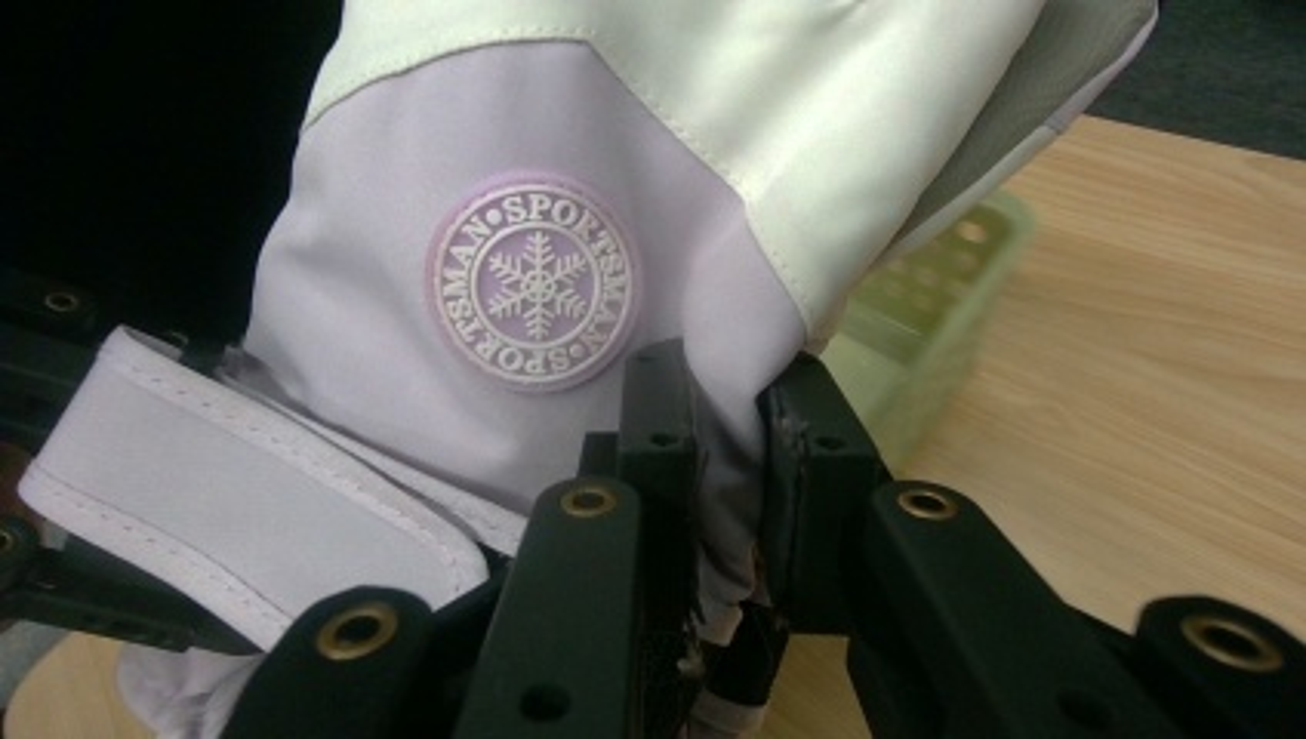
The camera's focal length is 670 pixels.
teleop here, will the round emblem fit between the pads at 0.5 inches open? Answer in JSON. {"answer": false}
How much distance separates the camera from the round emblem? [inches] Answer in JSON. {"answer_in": 3.6}
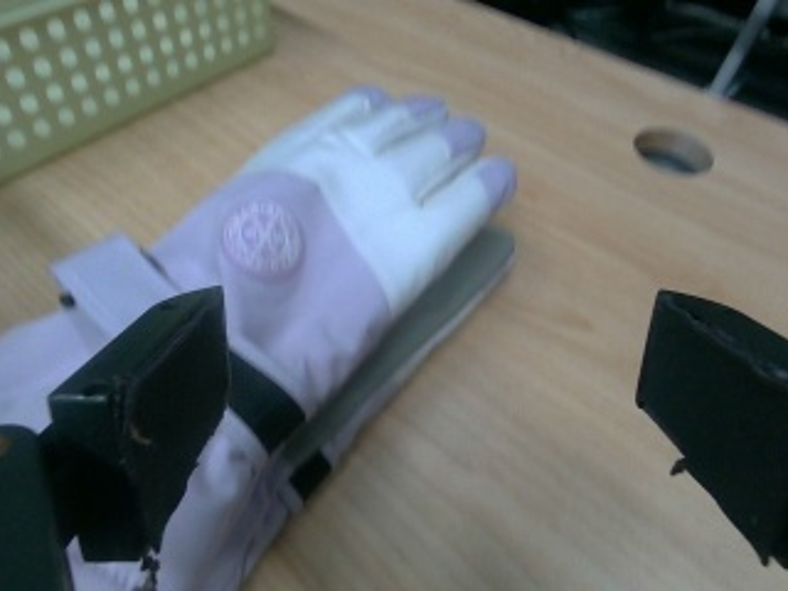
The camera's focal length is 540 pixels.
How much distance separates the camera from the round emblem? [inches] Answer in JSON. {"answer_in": 7.3}
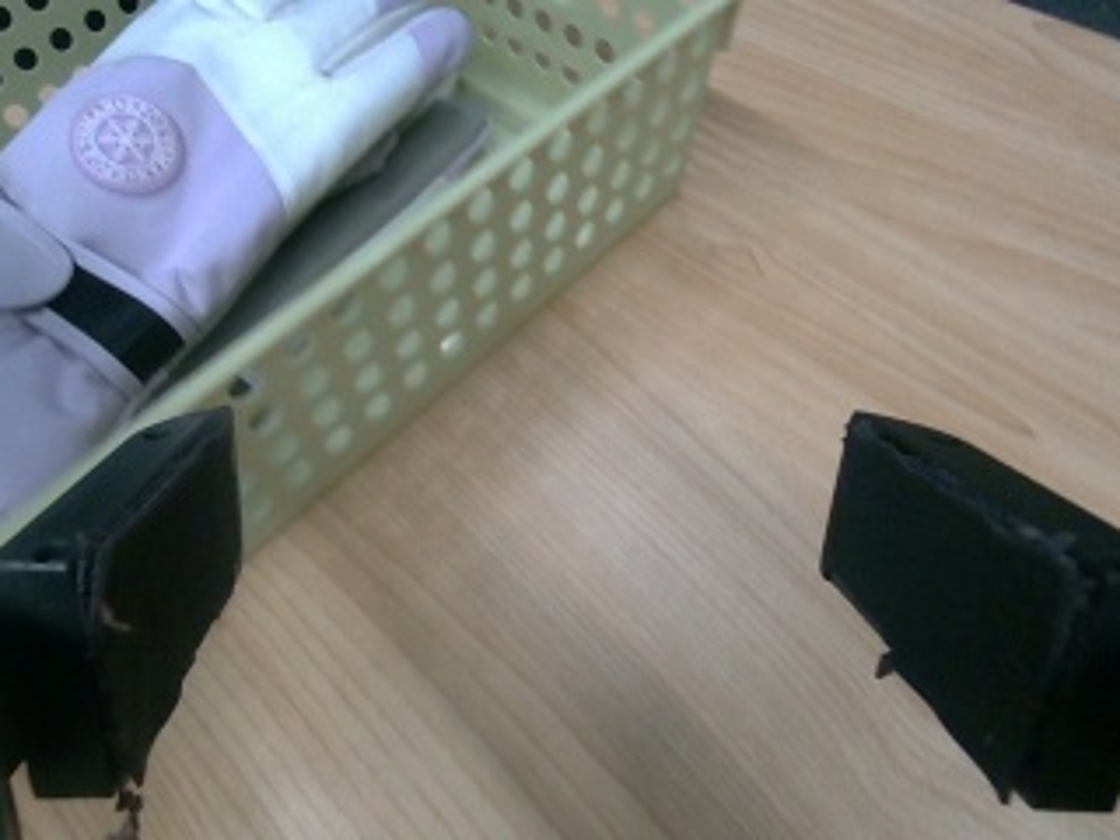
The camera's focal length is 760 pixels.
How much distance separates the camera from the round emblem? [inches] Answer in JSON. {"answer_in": 8.4}
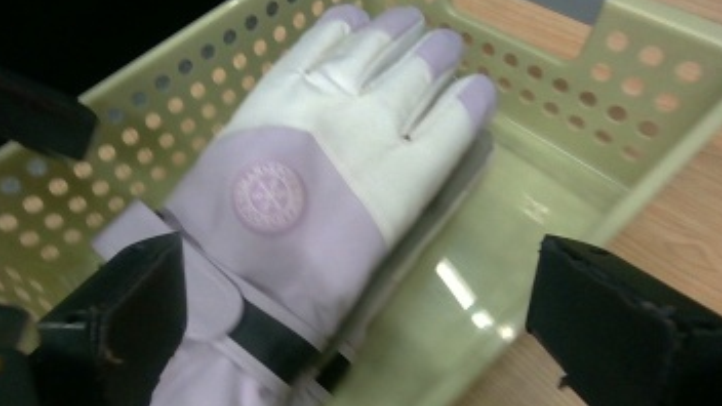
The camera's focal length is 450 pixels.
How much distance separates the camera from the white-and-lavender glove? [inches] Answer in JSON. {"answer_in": 7.0}
